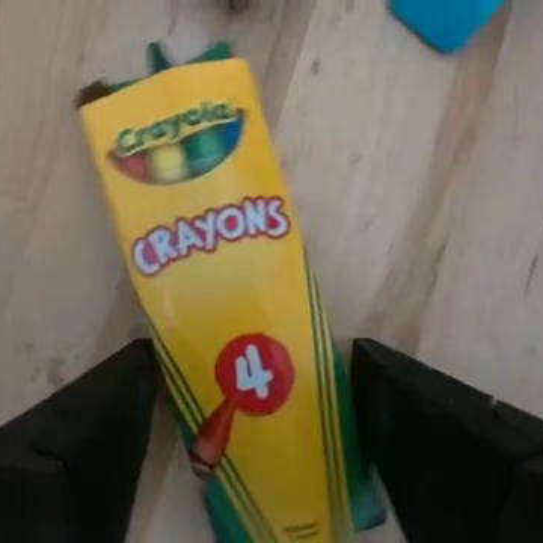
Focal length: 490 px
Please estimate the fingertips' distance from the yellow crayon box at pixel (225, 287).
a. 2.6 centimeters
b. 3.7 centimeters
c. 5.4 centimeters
a. 2.6 centimeters
